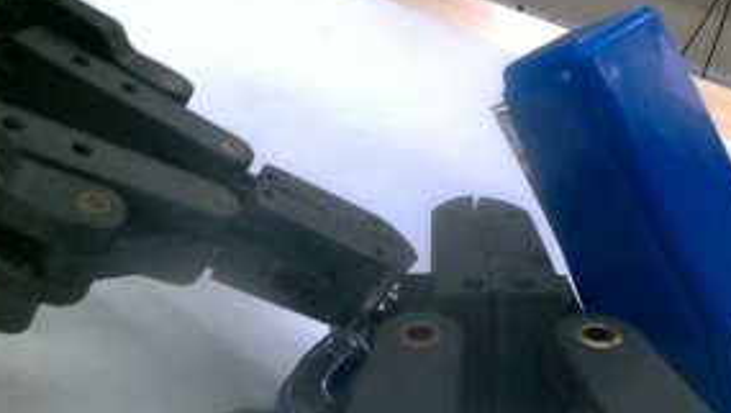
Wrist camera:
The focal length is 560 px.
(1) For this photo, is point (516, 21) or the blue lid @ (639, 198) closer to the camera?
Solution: blue lid @ (639, 198)
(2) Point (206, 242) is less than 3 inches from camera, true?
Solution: No
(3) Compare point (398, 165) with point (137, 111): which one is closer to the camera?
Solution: point (137, 111)
